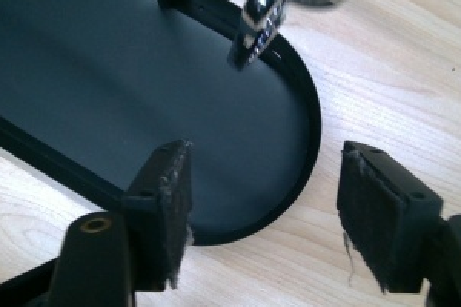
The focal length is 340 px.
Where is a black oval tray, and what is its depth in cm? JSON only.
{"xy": [88, 75], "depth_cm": 24.1}
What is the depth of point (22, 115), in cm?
23.8
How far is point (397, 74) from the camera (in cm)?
24.7
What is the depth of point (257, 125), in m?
0.240
